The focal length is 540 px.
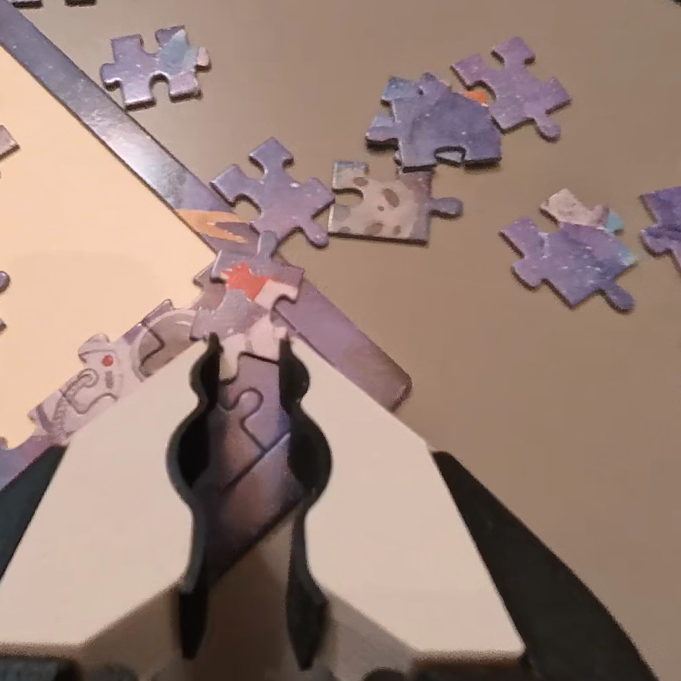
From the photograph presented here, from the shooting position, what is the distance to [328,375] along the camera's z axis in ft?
0.380

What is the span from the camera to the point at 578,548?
0.485 ft

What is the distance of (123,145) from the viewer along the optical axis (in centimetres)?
17.5

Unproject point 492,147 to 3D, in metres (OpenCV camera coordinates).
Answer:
(0.045, -0.060, 0.190)

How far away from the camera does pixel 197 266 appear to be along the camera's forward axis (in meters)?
0.164

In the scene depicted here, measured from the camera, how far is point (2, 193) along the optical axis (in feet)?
0.539

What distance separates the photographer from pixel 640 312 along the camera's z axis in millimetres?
178

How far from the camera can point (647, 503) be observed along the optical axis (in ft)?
0.509

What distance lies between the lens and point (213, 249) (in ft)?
0.545

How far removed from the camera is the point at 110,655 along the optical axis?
2.24 inches
